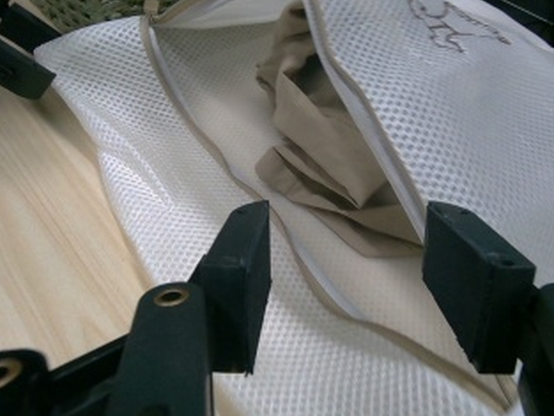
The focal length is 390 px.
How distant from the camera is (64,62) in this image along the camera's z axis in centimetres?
27.6

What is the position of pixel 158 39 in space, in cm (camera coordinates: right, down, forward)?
(-9.4, -13.5, 31.7)

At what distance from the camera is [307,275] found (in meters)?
0.216

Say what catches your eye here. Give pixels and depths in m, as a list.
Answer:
- beige garment [330,161]: 0.209 m

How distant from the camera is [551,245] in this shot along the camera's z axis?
0.187 m

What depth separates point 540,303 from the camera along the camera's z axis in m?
0.063

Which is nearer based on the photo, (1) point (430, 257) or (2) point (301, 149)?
(1) point (430, 257)

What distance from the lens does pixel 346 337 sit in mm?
197

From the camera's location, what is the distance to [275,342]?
19.6cm

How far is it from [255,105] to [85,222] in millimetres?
153

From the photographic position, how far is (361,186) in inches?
7.98

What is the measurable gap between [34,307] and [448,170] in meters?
0.216

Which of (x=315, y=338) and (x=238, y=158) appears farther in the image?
(x=238, y=158)

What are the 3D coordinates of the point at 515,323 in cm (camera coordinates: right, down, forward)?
(4.5, 2.2, 6.8)

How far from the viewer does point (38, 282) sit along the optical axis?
215 mm

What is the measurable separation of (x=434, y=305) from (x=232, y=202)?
0.133m

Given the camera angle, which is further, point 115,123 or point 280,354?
point 115,123

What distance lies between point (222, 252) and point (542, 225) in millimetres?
182
